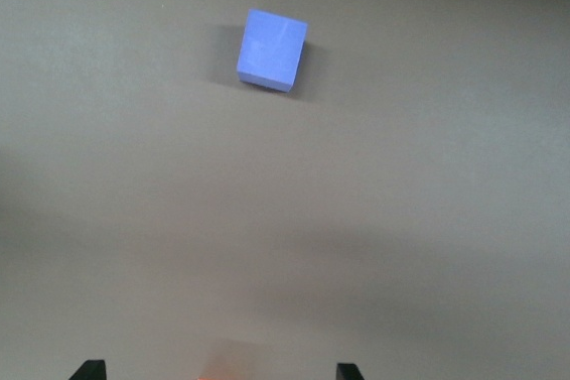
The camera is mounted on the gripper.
Measured across, the small light sky-blue matte cube at pixel (273, 37) comes to 2.4 inches.
The small light sky-blue matte cube at pixel (273, 37) lies at roughly 15.3 inches from the camera.
